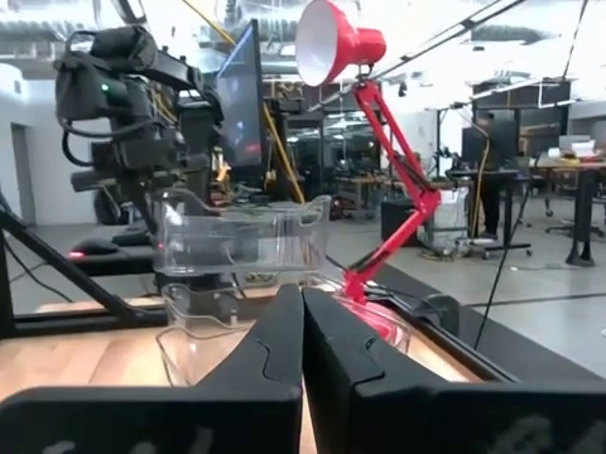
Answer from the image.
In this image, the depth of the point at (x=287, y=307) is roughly 0.1 m.
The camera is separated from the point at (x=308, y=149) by 5.7 m.
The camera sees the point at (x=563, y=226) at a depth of 5.3 m.
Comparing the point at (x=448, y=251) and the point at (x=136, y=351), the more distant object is the point at (x=448, y=251).
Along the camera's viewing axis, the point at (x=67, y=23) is 3.9 m out.
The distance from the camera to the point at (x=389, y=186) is 5.7 m.
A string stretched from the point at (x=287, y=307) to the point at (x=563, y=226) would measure 6.1 m.
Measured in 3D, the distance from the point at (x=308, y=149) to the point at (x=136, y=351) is 5.2 m.
